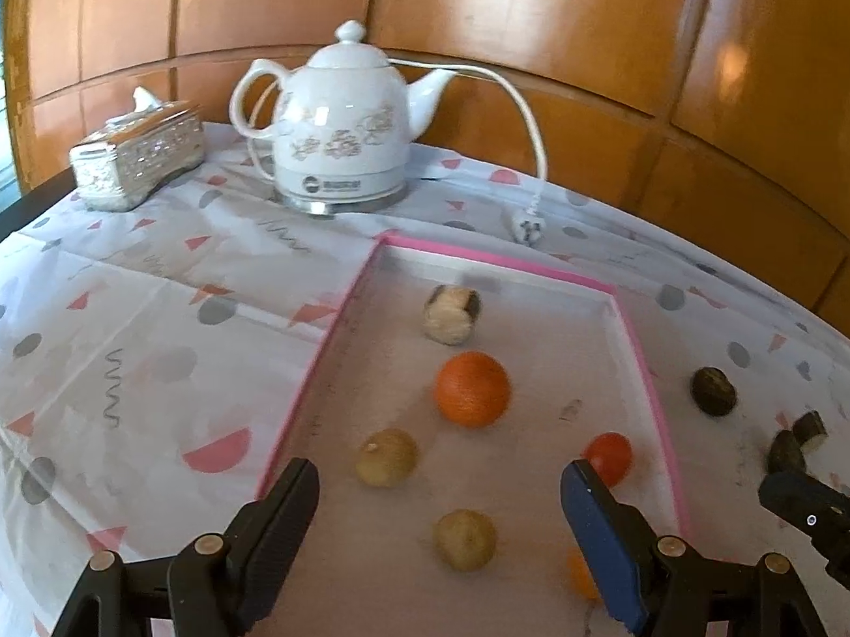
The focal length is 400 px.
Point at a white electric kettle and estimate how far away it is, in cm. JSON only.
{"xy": [345, 120], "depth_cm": 30.9}
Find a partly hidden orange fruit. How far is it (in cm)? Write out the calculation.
Pixel: (472, 387)
Edges: (438, 372), (507, 406)
Size in the image = √((507 - 438)² + (406 - 372)²) = 77 px
Real size ≈ 3.8 cm
Distance from the camera = focal length × real size / size in the image = 400 × 3.8 / 77 = 19.7 cm
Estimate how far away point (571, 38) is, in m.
0.337
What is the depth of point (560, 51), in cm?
35.1
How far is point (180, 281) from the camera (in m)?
0.267
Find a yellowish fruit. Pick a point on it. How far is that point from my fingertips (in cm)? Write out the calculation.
Where the fingertips would meet: pixel (437, 458), depth ≈ 13.1 cm
Yellowish fruit: pixel (389, 454), depth ≈ 16.7 cm
Forward = object depth - fingertip depth = 16.7 - 13.1 = 3.6 cm
Right of the fingertips ≈ -2.1 cm
Down from the fingertips ≈ 0.8 cm
Distance = √(forward² + right² + down²) = √(3.6² + (-2.1)² + 0.8²) = 4.2 cm
